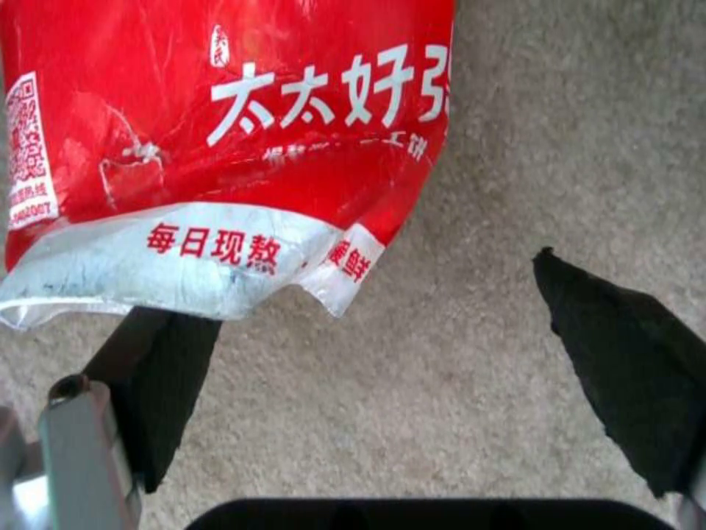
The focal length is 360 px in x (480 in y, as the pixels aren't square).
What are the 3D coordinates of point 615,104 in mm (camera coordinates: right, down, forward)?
(93, -43, 128)

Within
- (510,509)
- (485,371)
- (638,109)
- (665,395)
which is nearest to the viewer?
(510,509)

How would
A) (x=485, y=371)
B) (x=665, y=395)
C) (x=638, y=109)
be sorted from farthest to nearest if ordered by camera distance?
(x=485, y=371)
(x=638, y=109)
(x=665, y=395)

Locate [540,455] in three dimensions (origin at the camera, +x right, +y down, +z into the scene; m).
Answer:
(0.084, 0.065, 0.161)

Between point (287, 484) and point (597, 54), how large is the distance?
0.192 m

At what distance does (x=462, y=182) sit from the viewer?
0.458 feet

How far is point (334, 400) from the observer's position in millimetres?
168

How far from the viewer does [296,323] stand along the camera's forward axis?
16.2cm

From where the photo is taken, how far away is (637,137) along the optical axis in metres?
0.129

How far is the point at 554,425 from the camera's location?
15.8 centimetres

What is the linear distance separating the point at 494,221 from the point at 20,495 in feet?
0.477

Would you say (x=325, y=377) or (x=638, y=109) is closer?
(x=638, y=109)

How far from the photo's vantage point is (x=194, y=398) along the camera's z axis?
9.7 cm

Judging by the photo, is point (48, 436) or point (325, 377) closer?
point (48, 436)

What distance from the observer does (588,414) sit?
0.155 metres

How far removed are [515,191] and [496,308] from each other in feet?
0.120

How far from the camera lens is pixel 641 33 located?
12.2cm

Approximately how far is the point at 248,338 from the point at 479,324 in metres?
0.104

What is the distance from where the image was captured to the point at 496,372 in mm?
156

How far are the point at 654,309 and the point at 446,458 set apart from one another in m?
0.105

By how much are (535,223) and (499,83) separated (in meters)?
0.043

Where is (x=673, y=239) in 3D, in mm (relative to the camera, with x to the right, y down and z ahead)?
(121, -7, 136)
